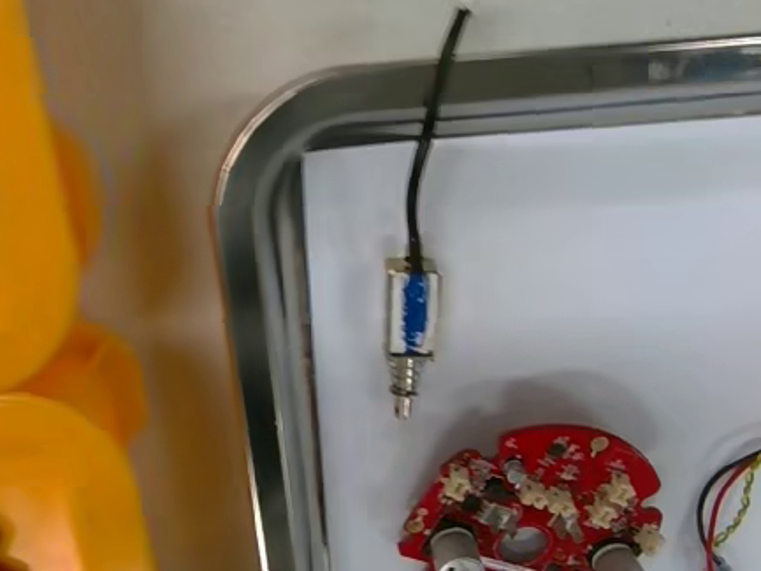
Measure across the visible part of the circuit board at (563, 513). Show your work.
Real span: about 9.2 cm
Edges: (407, 521), (658, 509)
Span in the image = sqrt((658 - 407)^2 + (521 - 509)^2) = 251 px
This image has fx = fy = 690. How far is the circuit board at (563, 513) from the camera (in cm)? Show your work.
Depth = focal length * real span / span in the image = 690 * 9.2 / 251 = 25.3 cm
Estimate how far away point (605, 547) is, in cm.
25.1
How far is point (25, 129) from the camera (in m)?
0.130
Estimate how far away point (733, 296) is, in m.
0.238
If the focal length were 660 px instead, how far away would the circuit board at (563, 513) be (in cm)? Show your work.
Depth = focal length * real span / span in the image = 660 * 9.2 / 251 = 24.2 cm
